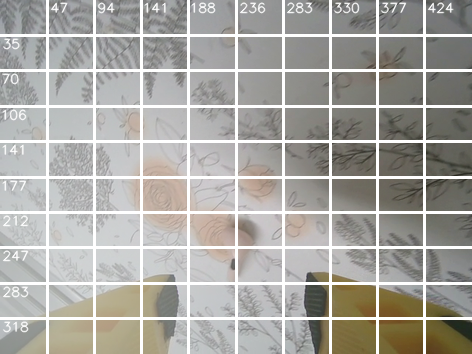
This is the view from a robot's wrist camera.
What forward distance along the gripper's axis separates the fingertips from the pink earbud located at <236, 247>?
approximately 4.2 centimeters
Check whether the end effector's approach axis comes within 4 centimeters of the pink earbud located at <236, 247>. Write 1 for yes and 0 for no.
1
